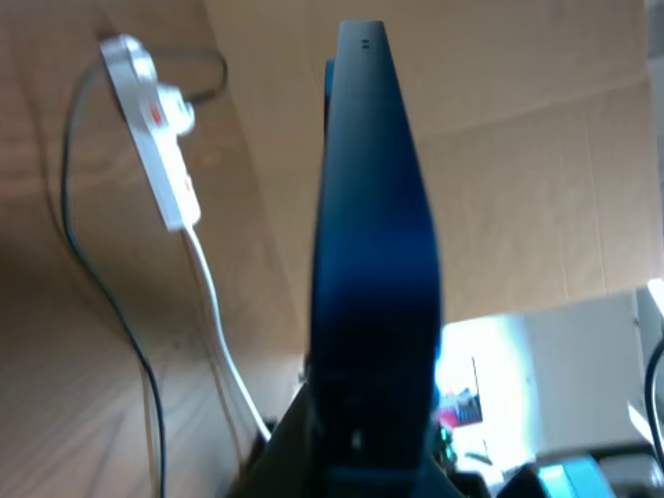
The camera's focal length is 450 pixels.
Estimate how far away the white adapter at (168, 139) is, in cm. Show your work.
True size ≈ 21.0 cm
Endpoints: (129, 36), (199, 218)
Size in pixels = √((199 - 129)² + (218 - 36)²) = 195 px
Distance = focal length · true size / size in pixels = 450 · 21.0 / 195 = 48.5 cm
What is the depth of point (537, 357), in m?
3.40
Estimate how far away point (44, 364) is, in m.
0.31
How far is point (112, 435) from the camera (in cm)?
35.6
